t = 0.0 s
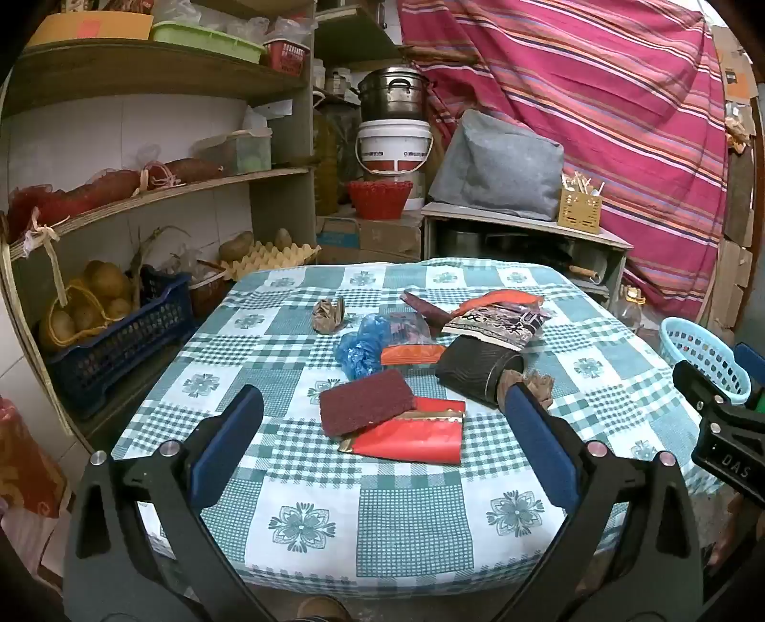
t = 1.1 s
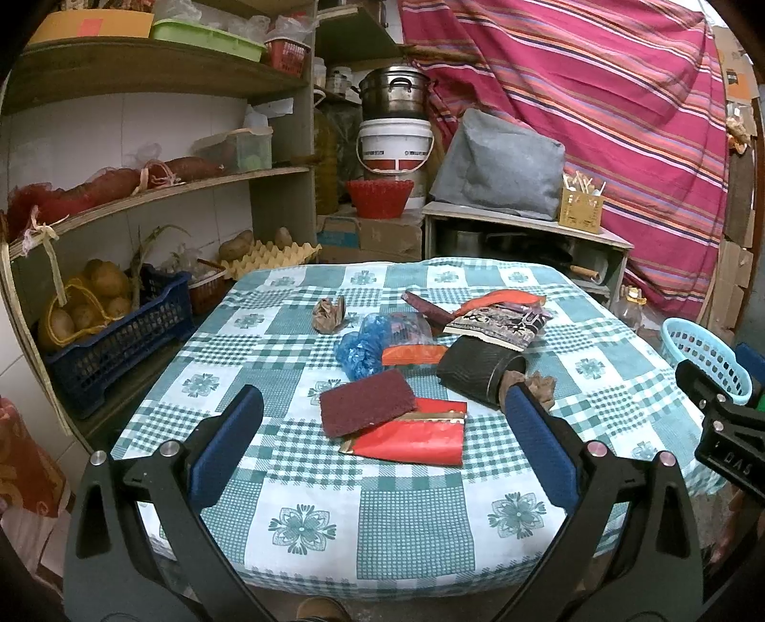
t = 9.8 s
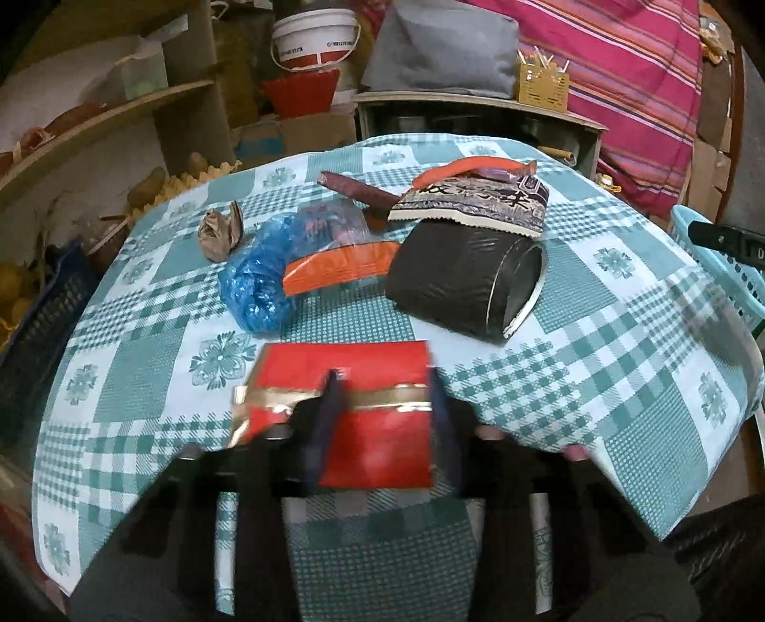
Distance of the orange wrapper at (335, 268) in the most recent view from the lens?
17 cm

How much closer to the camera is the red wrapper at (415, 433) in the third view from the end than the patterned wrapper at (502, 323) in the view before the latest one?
8 cm

